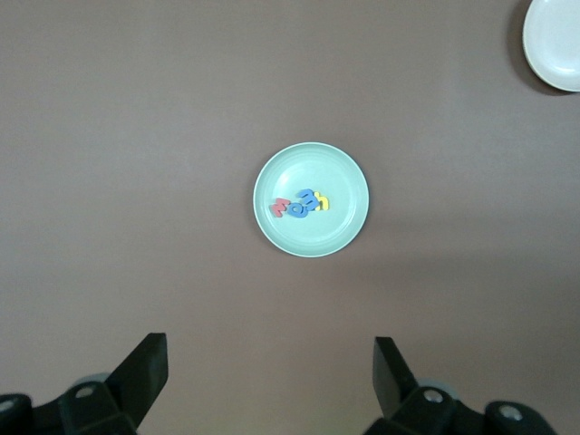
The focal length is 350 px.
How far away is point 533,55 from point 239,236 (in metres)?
0.594

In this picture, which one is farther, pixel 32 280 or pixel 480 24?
pixel 32 280

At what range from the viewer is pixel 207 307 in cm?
66.1

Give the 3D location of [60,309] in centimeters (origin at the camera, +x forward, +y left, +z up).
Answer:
(66.2, 44.2, -16.7)

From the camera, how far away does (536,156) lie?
24.59 inches

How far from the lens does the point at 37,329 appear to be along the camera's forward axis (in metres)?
0.666

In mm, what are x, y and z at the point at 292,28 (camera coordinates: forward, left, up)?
(600, 1, 332)

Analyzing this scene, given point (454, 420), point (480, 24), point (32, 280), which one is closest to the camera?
point (454, 420)

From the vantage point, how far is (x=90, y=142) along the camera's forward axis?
0.624 m

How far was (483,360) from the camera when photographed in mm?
671

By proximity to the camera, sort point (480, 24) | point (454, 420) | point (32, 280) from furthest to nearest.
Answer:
point (32, 280) → point (480, 24) → point (454, 420)

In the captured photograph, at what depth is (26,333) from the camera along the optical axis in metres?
0.667

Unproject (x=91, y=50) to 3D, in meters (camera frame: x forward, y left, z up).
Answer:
(0.605, 0.349, 0.298)

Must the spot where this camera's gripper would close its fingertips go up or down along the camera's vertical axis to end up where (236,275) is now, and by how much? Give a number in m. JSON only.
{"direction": "down", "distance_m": 0.039}

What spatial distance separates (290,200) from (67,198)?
16.03 inches

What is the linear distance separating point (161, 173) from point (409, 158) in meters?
0.444

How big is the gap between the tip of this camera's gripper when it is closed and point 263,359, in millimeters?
550

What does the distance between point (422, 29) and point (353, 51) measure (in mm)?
124

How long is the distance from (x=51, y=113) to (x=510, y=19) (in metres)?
0.818

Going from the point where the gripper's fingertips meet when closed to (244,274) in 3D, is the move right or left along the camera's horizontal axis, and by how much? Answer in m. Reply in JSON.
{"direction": "left", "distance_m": 0.080}

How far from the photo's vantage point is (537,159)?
0.625 meters

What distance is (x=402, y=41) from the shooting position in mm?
602

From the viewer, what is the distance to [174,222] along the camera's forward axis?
0.641 metres

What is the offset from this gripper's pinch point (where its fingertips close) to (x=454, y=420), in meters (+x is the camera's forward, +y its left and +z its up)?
(-0.067, -0.055, 0.006)

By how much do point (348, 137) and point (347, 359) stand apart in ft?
1.368
